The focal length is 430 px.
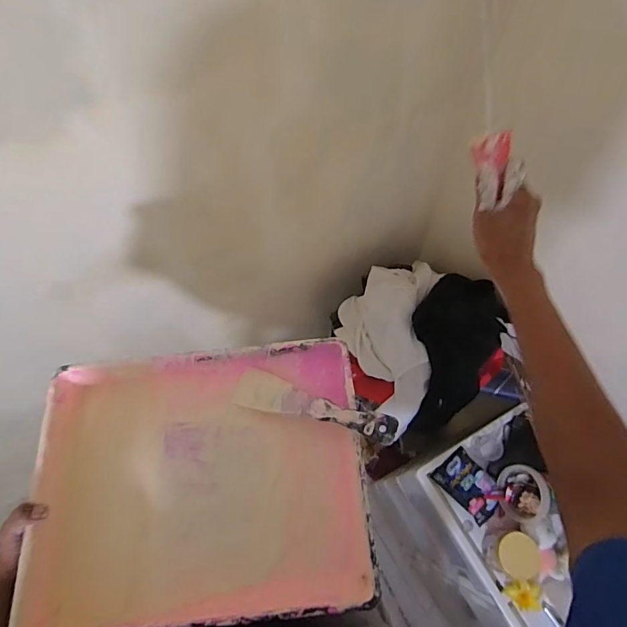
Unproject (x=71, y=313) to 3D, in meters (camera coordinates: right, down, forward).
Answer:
(-0.510, 0.001, 0.915)

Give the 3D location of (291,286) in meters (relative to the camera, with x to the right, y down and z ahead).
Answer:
(-0.065, -0.079, 1.261)

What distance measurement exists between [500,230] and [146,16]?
0.497 metres

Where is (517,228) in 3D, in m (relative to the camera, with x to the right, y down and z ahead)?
(0.207, -0.086, 0.440)

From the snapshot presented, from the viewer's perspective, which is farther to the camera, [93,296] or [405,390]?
[405,390]

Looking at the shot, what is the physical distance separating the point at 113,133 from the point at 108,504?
0.529 metres

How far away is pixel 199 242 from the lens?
98.1cm

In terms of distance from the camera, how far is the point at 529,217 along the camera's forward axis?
0.439m

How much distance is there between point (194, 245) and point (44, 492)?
59.3 cm

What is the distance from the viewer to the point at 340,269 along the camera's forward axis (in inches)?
50.43

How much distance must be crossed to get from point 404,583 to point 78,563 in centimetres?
189.1

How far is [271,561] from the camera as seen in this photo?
1.516 ft

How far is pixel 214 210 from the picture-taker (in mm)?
909

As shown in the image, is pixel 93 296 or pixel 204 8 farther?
pixel 93 296

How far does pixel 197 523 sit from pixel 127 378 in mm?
199

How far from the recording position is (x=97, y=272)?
904 mm

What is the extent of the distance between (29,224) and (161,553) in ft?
1.959

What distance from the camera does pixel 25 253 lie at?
780 mm

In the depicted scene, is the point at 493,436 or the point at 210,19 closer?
the point at 210,19

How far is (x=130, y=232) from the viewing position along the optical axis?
87.5 centimetres

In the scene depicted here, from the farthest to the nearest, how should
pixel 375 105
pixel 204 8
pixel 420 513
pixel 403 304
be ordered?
1. pixel 420 513
2. pixel 403 304
3. pixel 375 105
4. pixel 204 8

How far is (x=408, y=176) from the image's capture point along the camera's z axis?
992mm

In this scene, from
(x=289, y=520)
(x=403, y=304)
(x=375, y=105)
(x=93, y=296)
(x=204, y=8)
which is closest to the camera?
(x=289, y=520)
